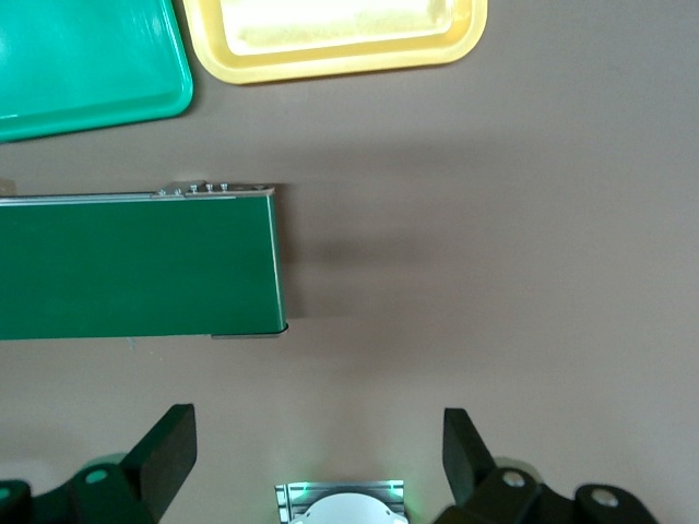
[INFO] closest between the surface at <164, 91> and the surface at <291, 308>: the surface at <164, 91>
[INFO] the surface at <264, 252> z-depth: 420 mm
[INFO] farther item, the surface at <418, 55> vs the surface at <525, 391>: the surface at <525, 391>
